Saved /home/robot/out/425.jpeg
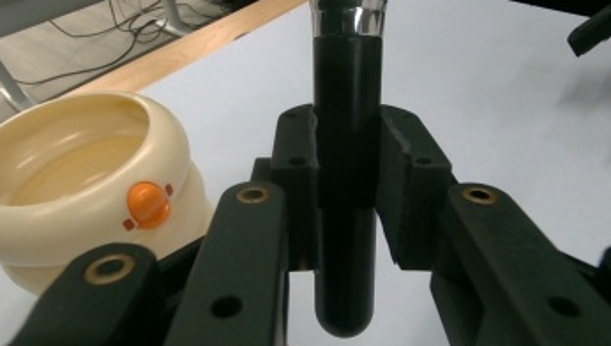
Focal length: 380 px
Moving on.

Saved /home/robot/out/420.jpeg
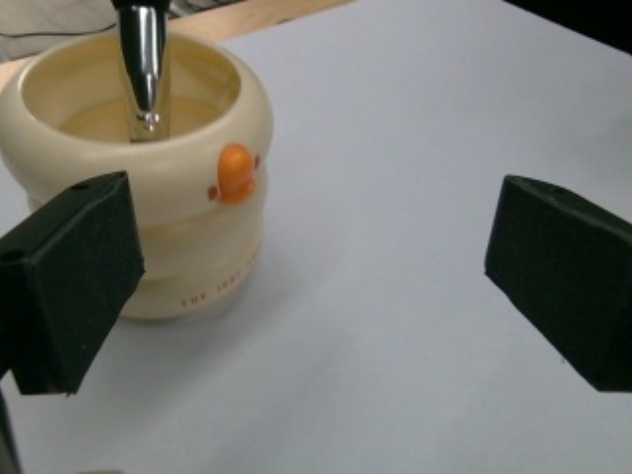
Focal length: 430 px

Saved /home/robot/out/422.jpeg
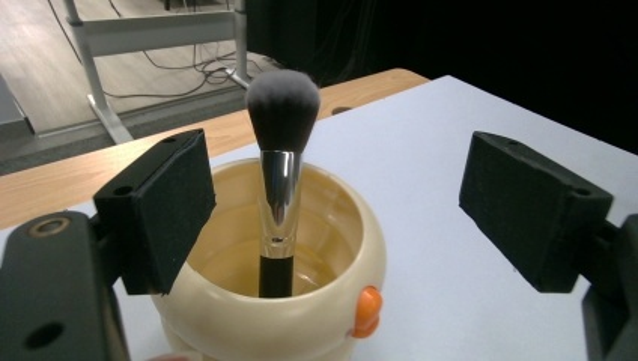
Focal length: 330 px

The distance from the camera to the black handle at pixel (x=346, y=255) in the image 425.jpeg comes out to 4 inches.
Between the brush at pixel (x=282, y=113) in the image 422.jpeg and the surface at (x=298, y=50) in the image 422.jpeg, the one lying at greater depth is the surface at (x=298, y=50) in the image 422.jpeg.
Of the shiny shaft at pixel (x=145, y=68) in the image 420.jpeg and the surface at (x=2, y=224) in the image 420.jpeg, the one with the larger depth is the surface at (x=2, y=224) in the image 420.jpeg.
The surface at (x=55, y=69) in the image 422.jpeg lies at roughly 73 inches from the camera.
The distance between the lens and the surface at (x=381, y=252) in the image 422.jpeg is 6 inches.
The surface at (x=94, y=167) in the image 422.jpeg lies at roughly 13 inches from the camera.
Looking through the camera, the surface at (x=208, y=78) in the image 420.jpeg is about 8 inches away.
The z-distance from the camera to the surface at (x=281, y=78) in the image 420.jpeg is 14 inches.
